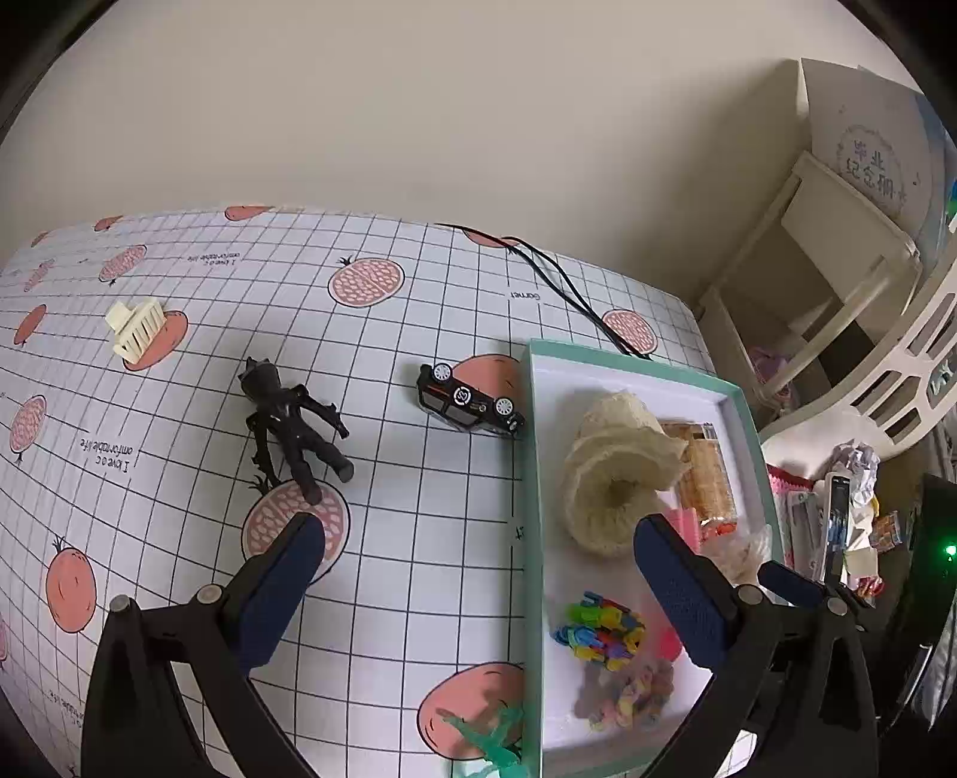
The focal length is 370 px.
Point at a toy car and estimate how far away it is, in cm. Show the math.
Location: (460, 403)
Endpoints: (418, 377), (517, 430)
Apparent size = sqrt((517 - 418)^2 + (430 - 377)^2) = 112 px
Actual size ≈ 6.9 cm
Distance from the camera = focal length * actual size / apparent size = 370 * 6.9 / 112 = 22.8 cm
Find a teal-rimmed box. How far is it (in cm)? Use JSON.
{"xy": [609, 371], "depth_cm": 28.8}
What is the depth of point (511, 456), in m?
0.245
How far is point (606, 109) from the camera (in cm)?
28.6
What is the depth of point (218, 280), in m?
0.262
